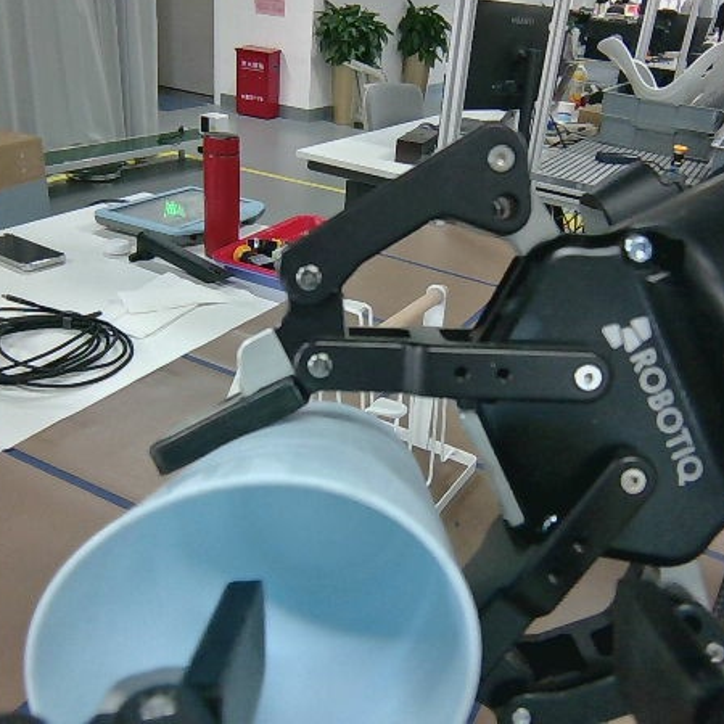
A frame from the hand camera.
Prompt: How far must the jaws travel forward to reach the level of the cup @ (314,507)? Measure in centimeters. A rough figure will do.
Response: 4 centimeters

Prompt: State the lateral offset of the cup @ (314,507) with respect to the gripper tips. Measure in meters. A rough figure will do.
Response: 0.03 meters left

